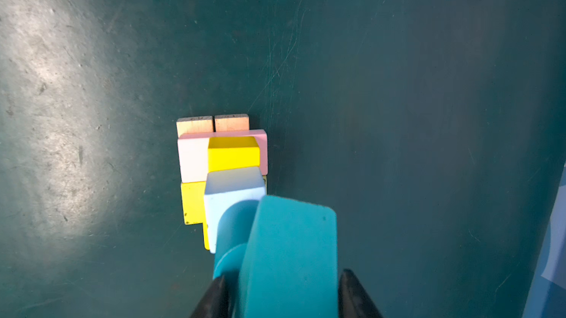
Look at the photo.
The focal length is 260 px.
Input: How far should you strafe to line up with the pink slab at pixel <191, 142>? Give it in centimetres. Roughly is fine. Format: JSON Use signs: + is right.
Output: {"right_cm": -5}
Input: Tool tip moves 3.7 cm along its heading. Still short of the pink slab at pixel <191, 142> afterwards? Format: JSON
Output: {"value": true}
